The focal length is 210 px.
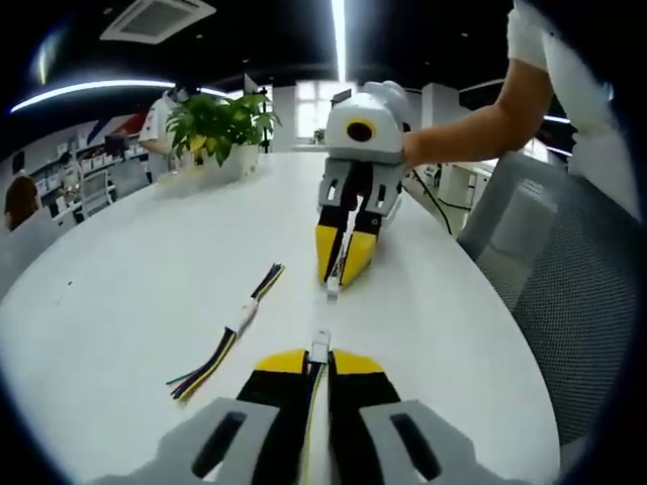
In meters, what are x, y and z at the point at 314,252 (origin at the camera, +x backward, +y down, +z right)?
(-0.246, 0.000, -0.007)

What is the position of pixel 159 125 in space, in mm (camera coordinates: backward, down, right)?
(-924, -842, -1078)

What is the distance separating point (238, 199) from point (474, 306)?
467 millimetres

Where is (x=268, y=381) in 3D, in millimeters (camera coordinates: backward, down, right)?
(-74, 53, -21)

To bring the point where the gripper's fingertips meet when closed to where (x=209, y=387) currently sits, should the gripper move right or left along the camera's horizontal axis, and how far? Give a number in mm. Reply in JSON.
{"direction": "left", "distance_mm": 67}

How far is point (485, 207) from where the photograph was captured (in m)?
0.234

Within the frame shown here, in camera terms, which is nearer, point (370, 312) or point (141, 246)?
point (370, 312)

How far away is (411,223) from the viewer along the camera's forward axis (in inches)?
13.04

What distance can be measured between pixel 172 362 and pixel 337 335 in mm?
125

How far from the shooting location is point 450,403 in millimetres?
89

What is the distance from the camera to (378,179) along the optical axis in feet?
0.654

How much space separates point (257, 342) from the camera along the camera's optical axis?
0.138 m

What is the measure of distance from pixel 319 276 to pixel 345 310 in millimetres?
38

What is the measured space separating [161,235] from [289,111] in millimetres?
5721

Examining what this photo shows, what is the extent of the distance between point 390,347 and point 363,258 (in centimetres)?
7.7

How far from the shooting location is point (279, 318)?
0.158 metres

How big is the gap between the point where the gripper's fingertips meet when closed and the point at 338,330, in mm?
30

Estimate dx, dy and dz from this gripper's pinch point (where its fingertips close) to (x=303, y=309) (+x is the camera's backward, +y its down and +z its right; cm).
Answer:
(-4.4, -0.4, -1.1)

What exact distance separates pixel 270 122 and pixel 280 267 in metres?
0.608

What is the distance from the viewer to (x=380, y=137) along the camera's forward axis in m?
0.166

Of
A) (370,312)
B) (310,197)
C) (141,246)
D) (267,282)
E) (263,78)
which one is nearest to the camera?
(370,312)

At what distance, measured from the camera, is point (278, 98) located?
4.518 meters

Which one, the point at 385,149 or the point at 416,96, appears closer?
the point at 385,149

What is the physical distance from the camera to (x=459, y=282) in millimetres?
196

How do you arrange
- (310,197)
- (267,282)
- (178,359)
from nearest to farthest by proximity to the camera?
(178,359) < (267,282) < (310,197)

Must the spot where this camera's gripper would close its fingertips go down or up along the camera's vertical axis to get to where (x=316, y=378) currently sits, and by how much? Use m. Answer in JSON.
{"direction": "down", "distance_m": 0.025}
